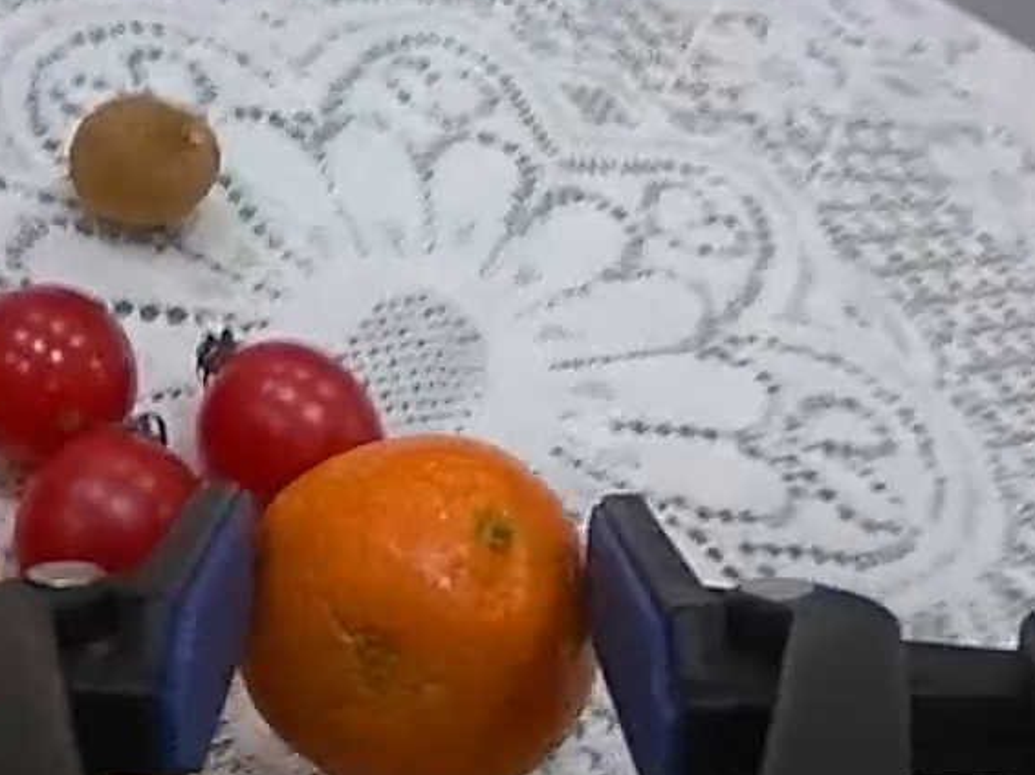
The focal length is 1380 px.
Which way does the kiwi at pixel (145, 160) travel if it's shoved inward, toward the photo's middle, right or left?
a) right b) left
a
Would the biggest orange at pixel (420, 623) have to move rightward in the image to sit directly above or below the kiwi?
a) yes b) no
b
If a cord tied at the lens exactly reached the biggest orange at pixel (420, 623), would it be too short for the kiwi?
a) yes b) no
a
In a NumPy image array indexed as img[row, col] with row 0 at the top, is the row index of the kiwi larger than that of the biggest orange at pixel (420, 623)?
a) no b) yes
a
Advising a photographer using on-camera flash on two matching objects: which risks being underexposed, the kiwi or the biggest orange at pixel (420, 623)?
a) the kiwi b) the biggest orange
a
